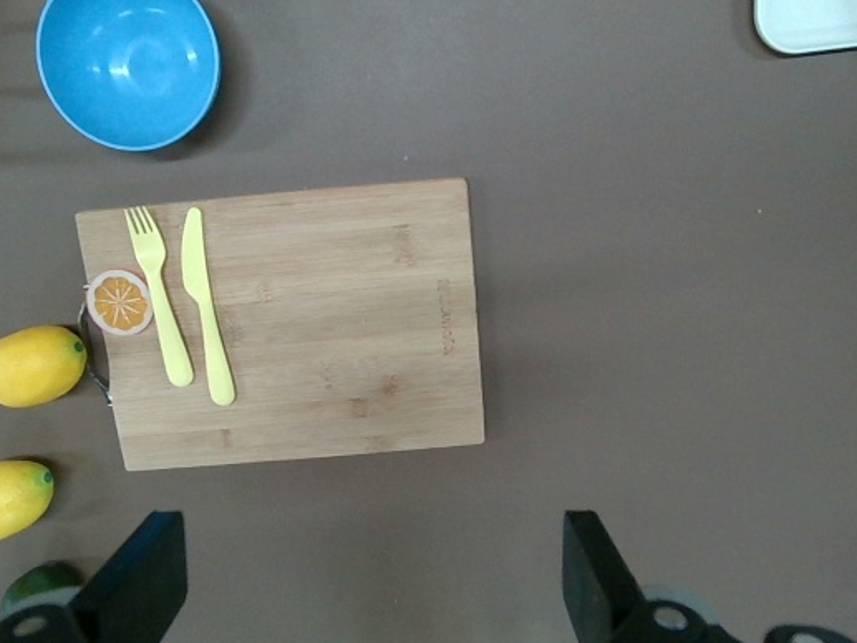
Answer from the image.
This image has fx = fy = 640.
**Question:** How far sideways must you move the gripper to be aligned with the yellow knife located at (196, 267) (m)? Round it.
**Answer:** left 0.18 m

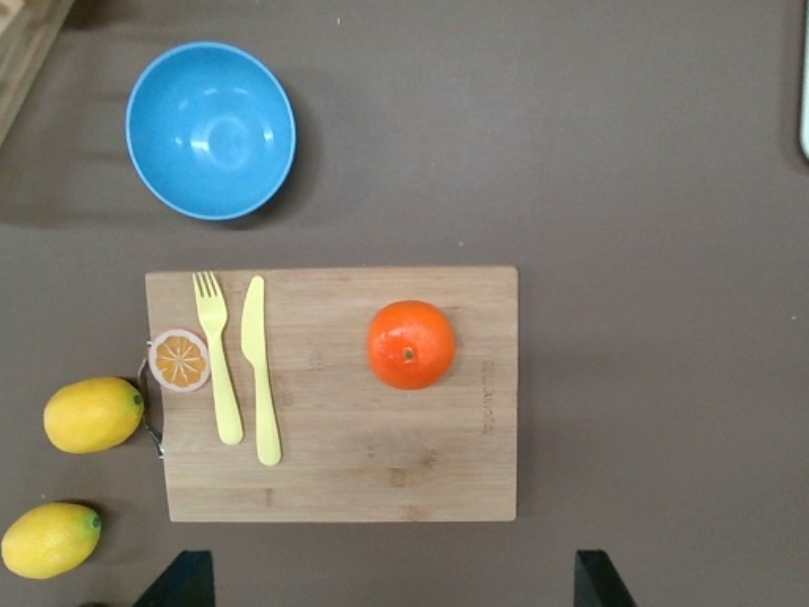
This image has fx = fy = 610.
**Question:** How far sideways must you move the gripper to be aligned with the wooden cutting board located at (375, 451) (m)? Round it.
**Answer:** left 0.05 m

